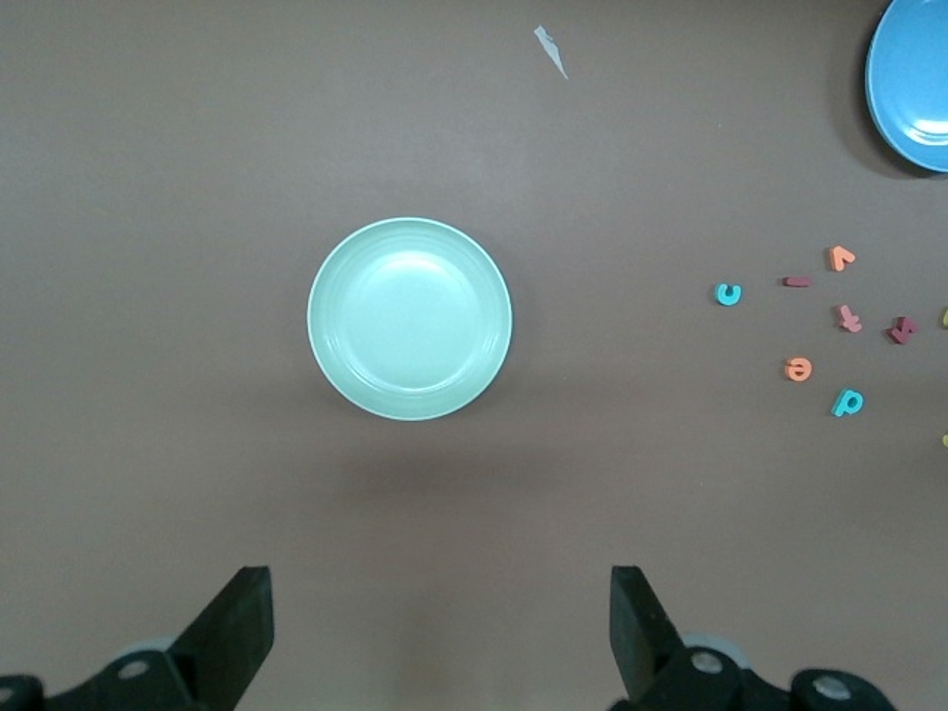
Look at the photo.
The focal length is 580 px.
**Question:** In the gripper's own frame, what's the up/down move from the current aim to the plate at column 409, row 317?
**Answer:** up 2.8 in

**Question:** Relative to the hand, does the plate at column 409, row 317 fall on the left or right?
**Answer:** left

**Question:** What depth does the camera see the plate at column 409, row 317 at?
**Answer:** roughly 22.8 in

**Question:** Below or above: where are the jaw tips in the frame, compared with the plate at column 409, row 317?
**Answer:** below

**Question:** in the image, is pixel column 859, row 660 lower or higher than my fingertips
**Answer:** lower

